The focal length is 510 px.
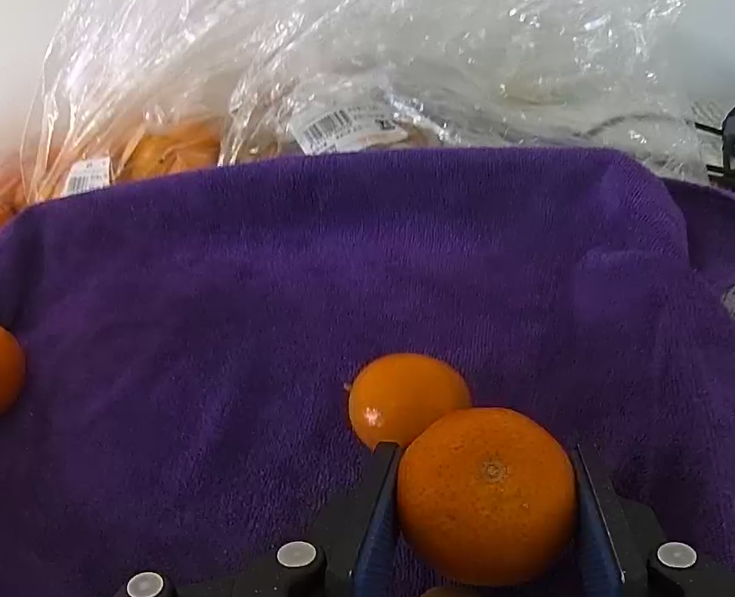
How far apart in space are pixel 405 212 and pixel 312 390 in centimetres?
8.6

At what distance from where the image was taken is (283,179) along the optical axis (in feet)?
0.723

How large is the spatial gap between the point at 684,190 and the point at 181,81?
11.68 inches

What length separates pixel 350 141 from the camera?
239 millimetres

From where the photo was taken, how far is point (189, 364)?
189mm

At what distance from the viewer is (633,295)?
0.451ft

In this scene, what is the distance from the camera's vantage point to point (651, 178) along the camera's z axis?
16.9 cm

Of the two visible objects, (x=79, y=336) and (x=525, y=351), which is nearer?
(x=525, y=351)

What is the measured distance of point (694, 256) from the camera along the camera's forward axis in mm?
169

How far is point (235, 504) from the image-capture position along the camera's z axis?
0.143 metres

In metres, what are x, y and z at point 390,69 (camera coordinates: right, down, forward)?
(0.007, -0.117, 0.246)

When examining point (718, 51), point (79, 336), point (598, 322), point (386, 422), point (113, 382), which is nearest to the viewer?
point (386, 422)

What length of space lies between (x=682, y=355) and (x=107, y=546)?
0.183 m

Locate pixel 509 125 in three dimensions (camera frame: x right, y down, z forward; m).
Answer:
(0.063, -0.082, 0.225)

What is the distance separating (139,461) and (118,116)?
0.810 ft

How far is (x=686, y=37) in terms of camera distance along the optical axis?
0.939ft

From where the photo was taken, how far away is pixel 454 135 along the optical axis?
0.737 feet

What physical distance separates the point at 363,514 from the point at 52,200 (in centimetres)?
27.1

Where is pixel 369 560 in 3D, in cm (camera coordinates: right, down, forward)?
(-0.1, 4.2, 7.6)

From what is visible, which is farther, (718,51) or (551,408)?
(718,51)

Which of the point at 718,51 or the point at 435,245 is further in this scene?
the point at 718,51

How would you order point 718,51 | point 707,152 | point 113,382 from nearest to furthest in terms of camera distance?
point 113,382, point 707,152, point 718,51

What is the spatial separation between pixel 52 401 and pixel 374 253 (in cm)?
15.6
